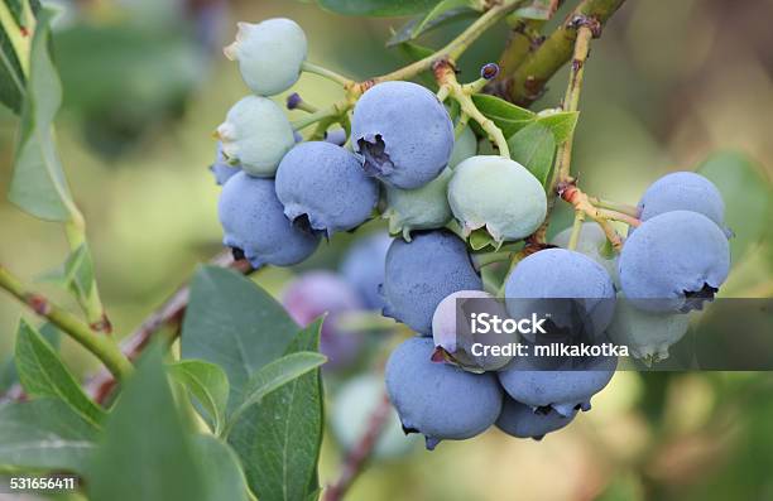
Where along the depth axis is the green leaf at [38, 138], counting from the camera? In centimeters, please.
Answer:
23.3 cm
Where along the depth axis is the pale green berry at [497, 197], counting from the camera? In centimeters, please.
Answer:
22.0 cm
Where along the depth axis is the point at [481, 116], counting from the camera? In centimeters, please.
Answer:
23.4 cm
